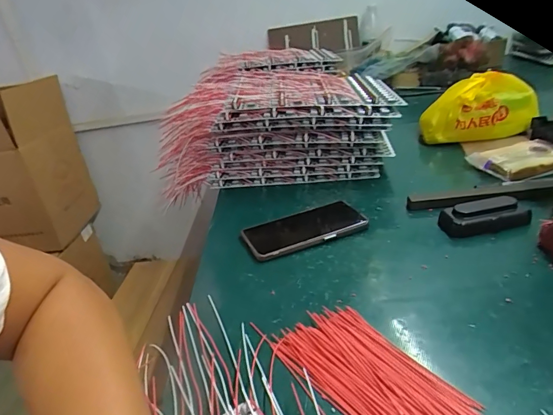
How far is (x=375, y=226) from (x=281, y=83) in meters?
0.342

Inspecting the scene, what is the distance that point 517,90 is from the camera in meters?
0.687

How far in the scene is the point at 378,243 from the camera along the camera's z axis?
0.503 metres

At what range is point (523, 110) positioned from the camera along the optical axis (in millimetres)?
695

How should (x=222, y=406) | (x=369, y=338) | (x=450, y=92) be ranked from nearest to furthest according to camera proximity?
(x=222, y=406)
(x=369, y=338)
(x=450, y=92)

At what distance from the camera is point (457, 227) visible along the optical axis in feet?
1.614

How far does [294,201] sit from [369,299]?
0.822 feet

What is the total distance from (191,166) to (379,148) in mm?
341

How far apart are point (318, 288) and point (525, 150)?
42.6cm

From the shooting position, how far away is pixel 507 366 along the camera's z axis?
0.325 metres

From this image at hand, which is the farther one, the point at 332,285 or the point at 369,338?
the point at 332,285

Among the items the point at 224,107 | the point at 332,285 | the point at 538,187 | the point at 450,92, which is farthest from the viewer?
the point at 450,92

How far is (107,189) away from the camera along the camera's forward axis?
63.31 inches

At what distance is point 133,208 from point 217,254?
1247 millimetres

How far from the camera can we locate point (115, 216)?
1670 millimetres

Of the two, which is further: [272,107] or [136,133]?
[136,133]

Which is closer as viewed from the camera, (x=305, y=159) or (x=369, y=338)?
(x=369, y=338)

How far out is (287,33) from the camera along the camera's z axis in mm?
1239

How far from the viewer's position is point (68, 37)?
128.9cm

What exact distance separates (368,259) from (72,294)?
0.316 meters

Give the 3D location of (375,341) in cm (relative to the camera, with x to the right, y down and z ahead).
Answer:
(8.9, 12.0, 35.4)

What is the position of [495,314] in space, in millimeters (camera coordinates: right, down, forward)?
(210, 102, 377)

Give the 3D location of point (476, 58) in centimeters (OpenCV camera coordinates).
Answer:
(49.9, -37.2, 98.2)
